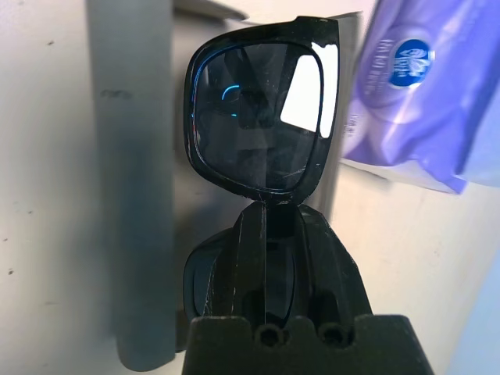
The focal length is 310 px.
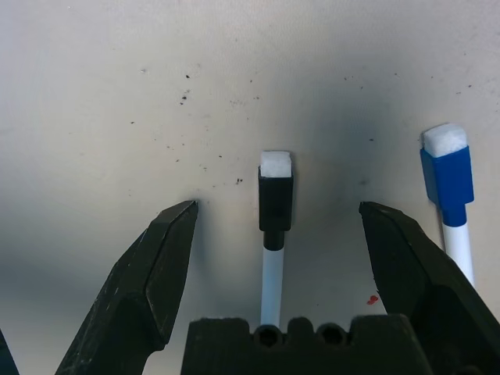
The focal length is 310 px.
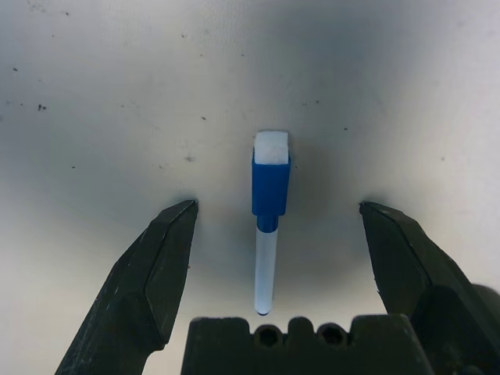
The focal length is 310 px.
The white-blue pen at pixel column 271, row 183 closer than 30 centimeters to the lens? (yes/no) Yes.
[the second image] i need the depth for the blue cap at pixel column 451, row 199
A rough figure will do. About 12 centimeters.
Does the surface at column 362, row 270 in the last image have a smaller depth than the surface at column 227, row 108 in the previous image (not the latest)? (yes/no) No.
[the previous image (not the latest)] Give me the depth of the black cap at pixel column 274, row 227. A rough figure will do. About 13 centimeters.
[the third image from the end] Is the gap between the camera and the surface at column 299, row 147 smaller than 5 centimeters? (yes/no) No.
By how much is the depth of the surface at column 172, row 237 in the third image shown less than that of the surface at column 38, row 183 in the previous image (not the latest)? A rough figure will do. 3 centimeters.
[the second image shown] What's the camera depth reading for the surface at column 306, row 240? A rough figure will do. About 14 centimeters.
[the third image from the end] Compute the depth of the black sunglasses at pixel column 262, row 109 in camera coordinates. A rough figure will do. About 11 centimeters.
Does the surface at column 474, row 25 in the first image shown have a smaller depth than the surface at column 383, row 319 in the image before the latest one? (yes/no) No.
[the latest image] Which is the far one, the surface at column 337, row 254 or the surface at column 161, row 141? The surface at column 337, row 254.
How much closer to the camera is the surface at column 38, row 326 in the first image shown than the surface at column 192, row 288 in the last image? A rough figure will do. 5 centimeters.
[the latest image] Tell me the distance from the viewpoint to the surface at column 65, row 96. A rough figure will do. About 10 centimeters.
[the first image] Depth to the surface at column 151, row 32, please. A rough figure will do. About 9 centimeters.
